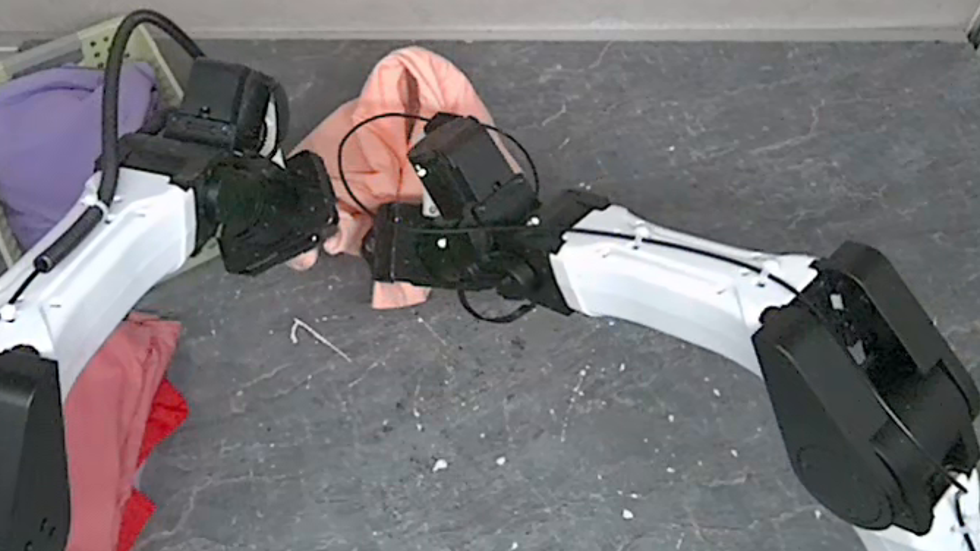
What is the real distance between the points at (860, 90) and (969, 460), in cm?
67.0
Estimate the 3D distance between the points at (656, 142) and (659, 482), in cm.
37.6
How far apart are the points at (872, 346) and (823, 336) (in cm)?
8.5
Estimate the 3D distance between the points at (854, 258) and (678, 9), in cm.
68.4
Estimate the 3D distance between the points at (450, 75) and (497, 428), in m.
0.33
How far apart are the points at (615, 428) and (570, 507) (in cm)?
8.7
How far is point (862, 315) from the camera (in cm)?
60.6
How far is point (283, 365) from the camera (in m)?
0.97
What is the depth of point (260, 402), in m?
0.95
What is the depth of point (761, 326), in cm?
57.5
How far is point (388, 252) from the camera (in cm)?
87.0
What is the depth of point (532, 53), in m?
1.22
